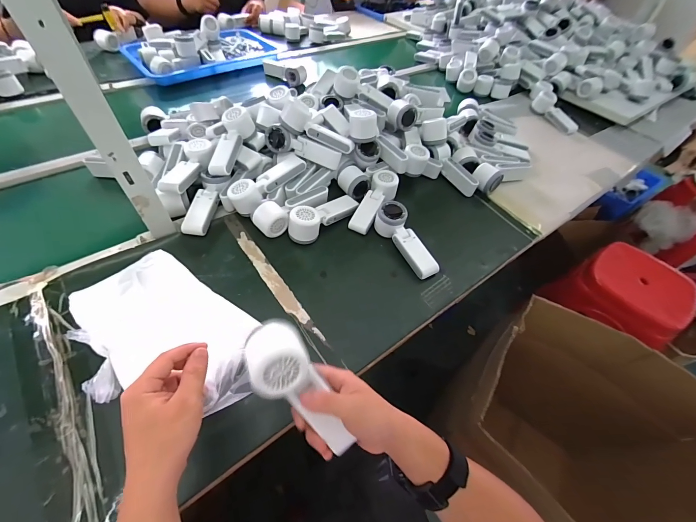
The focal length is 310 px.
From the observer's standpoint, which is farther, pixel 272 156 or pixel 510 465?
pixel 272 156

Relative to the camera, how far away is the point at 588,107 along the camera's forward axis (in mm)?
1009

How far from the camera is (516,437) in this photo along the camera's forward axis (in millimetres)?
1144

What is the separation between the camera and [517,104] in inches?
39.01

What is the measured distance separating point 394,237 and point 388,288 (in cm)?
10.1

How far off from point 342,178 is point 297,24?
1012 millimetres

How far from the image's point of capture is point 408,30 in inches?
55.94

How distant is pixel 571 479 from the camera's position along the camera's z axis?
1.03 m

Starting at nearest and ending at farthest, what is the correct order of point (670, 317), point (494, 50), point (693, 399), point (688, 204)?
point (693, 399) → point (670, 317) → point (494, 50) → point (688, 204)

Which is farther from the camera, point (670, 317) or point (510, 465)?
point (670, 317)

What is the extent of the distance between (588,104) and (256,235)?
113.8 centimetres

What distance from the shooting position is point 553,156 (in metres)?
0.88

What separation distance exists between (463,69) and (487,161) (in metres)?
0.51

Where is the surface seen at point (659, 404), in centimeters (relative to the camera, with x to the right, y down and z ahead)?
(75.2, 34.7, 74.2)

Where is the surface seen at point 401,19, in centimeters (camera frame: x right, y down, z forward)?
(25.7, -115.0, 146.9)

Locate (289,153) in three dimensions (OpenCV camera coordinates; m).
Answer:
(-0.131, -0.239, 0.685)

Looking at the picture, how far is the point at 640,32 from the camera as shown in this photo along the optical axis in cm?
111.6

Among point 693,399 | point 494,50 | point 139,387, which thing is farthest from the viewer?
point 494,50

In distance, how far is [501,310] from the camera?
1.41m

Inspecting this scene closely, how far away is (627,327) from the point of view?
37.42 inches

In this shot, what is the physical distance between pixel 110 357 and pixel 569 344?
1040mm

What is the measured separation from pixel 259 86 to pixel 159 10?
75.7 centimetres

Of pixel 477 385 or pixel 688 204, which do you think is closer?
pixel 477 385
